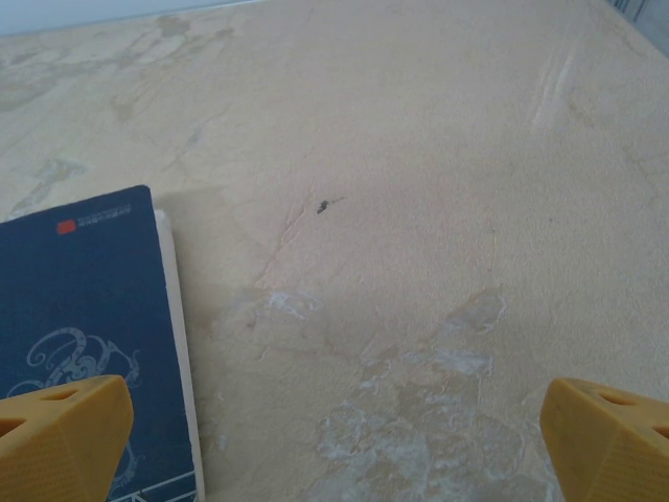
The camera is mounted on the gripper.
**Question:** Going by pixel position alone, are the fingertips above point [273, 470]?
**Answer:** Yes

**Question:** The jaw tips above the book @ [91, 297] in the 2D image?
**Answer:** No

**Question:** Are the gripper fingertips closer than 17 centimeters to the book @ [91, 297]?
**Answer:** Yes

